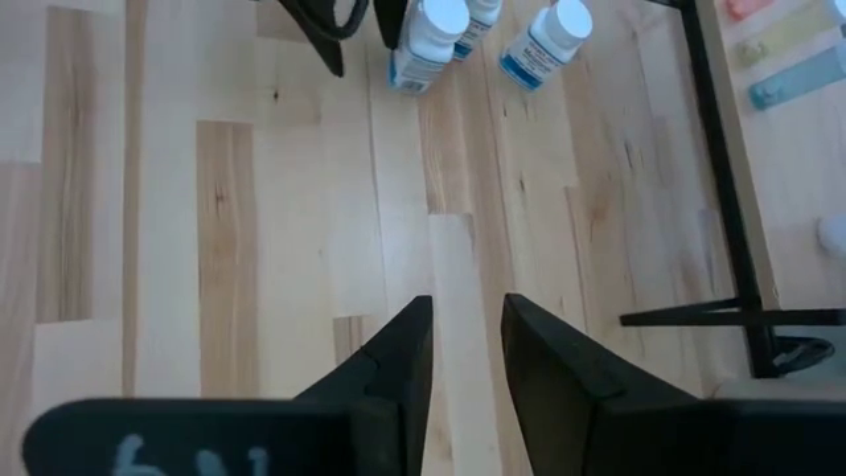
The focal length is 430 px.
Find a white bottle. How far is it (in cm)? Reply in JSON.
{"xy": [542, 50], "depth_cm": 39.0}
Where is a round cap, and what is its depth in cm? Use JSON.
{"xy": [439, 31], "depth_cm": 31.2}
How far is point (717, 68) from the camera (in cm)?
34.4
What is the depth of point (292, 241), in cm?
32.6
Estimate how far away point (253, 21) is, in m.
0.341
